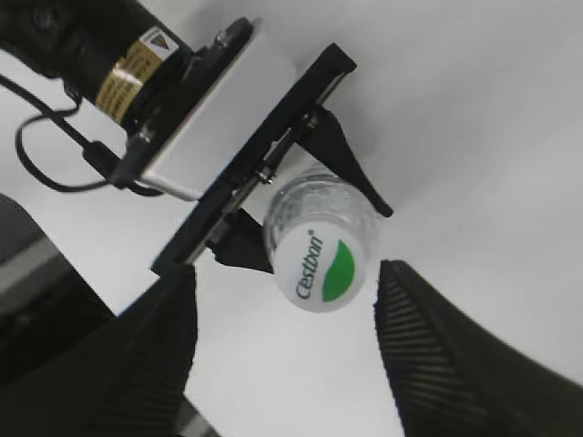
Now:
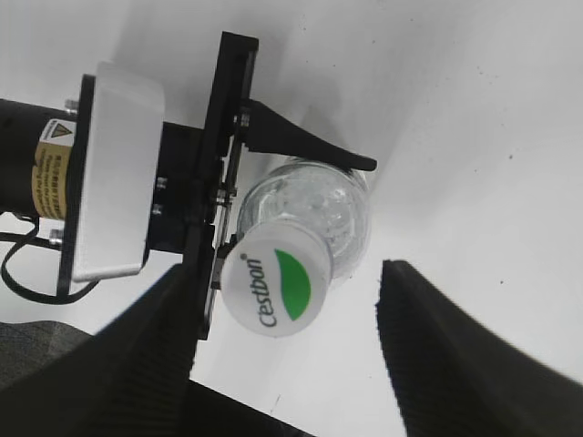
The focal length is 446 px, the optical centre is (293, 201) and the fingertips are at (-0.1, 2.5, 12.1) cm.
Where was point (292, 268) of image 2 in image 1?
[345, 261]
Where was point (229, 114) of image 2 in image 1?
[302, 110]
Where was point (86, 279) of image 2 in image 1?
[152, 182]
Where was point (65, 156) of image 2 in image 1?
[154, 65]
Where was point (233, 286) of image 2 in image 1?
[289, 251]
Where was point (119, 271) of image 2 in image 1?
[181, 192]
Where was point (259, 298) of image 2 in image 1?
[305, 271]
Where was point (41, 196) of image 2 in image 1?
[112, 86]
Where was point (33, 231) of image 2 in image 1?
[69, 111]
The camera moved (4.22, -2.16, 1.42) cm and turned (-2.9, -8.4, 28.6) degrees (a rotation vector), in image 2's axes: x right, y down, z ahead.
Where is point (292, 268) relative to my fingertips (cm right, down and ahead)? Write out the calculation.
Same point in image 1: (345, 261)
Lens distortion: small
With the camera's turn undone = (345, 261) rotated by (2.9, 8.4, -28.6) degrees = (428, 191)
Parallax in x = 428 - 292 = 136 px
Pixels from centre = 428 - 293 = 135 px
Depth = (focal length × move right - pixels from centre × move ahead) / parallax = (446 × 4.22 - 135 × 1.42) / 136 = (1882.12 - 191.7) / 136 = 1690.42 / 136 = 12.4 cm
Right of the camera = (x - centre x) × depth / focal length = (292 - 293) × 12.4 / 446 = 0.0 cm
Down from the camera = (y - centre y) × depth / focal length = (268 - 201) × 12.4 / 446 = 1.9 cm
Offset = (right, down, depth) - fingertips = (0.0, 1.9, 12.4) - (-0.1, 2.5, 12.1) = (0.1, -0.6, 0.3) cm
If I closed now, would that point be between the fingertips? maybe
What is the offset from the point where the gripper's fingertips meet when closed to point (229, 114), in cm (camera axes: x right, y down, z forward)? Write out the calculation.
Same point in image 1: (302, 110)
Lens distortion: small
With the camera's turn undone = (302, 110) rotated by (2.9, 8.4, -28.6) degrees = (314, 77)
Parallax in x = 314 - 229 = 85 px
Pixels from centre = 314 - 293 = 21 px
Depth = (focal length × move right - pixels from centre × move ahead) / parallax = (446 × 4.22 - 21 × 1.42) / 85 = (1882.12 - 29.82) / 85 = 1852.3 / 85 = 21.8 cm
Right of the camera = (x - centre x) × depth / focal length = (229 - 293) × 21.8 / 446 = -3.1 cm
Down from the camera = (y - centre y) × depth / focal length = (114 - 201) × 21.8 / 446 = -4.3 cm
Offset = (right, down, depth) - fingertips = (-3.1, -4.3, 21.8) - (-0.1, 2.5, 12.1) = (-3.0, -6.8, 9.7) cm
If I closed now, would that point be between the fingertips? no
